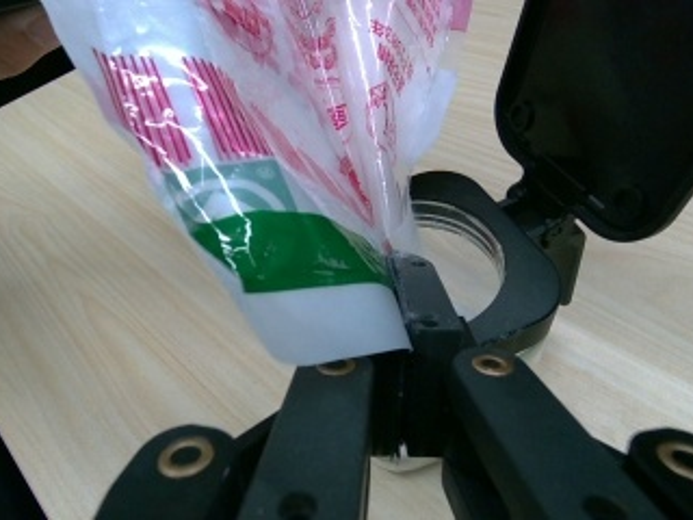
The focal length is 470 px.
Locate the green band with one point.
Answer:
(304,245)

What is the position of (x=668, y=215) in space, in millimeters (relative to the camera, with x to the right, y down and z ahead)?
(80, -11, 116)

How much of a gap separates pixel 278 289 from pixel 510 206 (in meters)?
0.110

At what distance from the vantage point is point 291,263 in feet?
0.247

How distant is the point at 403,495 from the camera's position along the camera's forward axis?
0.180m

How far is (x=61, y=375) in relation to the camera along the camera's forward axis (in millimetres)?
240

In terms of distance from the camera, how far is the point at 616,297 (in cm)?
22.3

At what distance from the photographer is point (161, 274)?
27.8cm

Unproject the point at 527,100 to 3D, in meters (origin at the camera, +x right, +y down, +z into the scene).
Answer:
(0.060, -0.053, 0.156)

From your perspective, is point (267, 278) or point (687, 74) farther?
point (687, 74)

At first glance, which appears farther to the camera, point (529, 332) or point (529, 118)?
point (529, 118)

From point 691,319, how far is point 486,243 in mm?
124

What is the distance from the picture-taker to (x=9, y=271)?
29.9 centimetres

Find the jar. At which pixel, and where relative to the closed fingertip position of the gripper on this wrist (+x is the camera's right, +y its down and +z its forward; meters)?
[475,245], offset (0.039, -0.012, 0.060)

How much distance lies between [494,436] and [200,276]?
0.238 m

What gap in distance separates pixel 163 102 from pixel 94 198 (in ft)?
1.015

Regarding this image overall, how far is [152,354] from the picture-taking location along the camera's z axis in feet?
0.792

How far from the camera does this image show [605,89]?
0.127m

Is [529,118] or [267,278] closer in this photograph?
[267,278]
